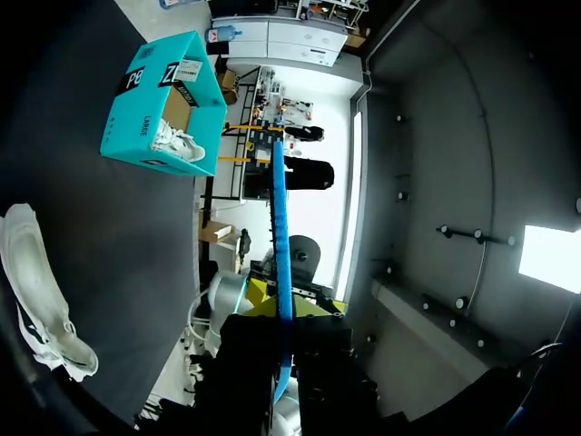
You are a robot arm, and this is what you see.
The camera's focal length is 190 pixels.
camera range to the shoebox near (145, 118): 22.1 cm
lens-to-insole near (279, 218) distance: 9.2 cm
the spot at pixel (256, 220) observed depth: 323.4 cm
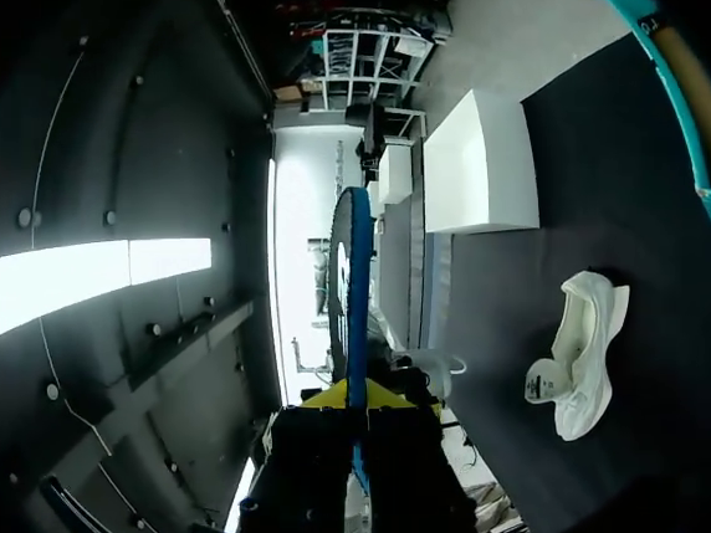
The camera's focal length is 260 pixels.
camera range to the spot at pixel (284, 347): 507.9 cm
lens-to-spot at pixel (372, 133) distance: 321.2 cm
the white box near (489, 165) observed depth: 42.6 cm
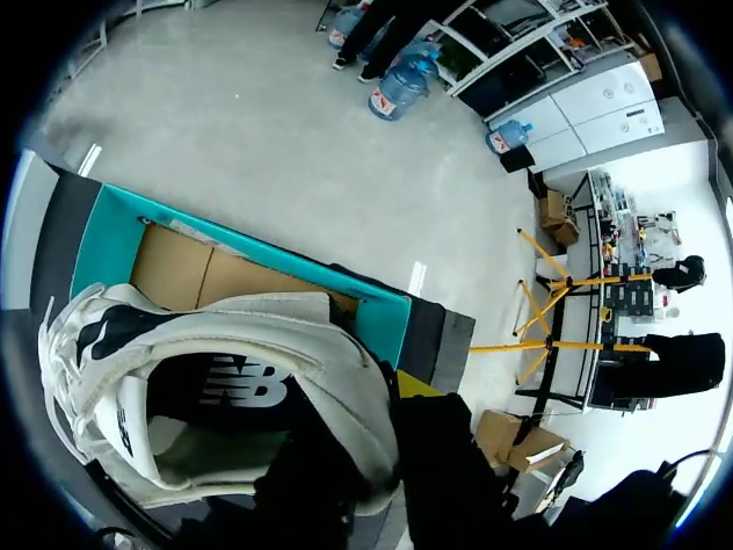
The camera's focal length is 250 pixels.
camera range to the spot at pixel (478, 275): 161.5 cm
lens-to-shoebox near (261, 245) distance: 21.3 cm
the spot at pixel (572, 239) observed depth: 204.6 cm
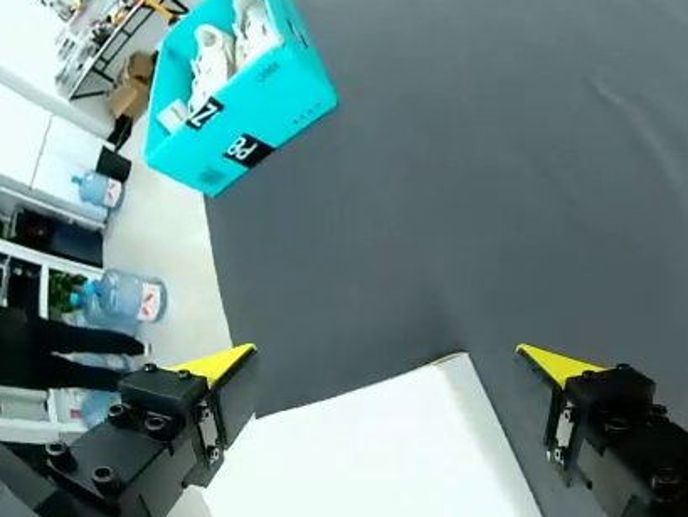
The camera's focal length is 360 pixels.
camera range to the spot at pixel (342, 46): 53.6 cm
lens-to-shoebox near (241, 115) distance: 46.1 cm
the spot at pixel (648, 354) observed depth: 25.3 cm
